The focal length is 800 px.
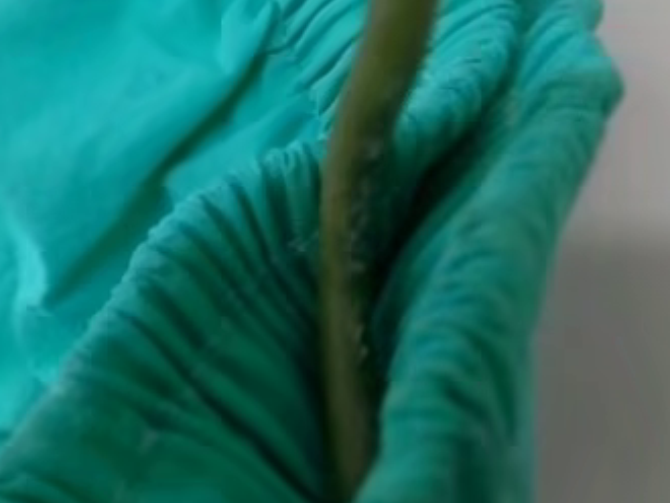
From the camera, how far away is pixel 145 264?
68mm

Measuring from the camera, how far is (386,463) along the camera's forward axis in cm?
6.5

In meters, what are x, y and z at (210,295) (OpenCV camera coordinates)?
(-0.011, 0.004, 0.070)

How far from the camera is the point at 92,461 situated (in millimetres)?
68

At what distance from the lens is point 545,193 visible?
3.14 inches

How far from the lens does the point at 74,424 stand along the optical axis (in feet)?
0.221

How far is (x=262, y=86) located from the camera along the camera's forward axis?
4.05 inches

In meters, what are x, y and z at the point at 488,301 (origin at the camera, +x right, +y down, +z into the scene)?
(0.013, 0.004, 0.071)

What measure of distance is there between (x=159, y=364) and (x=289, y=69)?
48 millimetres

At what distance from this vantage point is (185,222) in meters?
0.070

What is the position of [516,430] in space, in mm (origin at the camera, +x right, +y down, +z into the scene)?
(15, 16, 71)

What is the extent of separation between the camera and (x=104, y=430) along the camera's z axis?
68 millimetres

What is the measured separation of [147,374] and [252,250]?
0.048ft

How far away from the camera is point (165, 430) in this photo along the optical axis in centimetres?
7.0
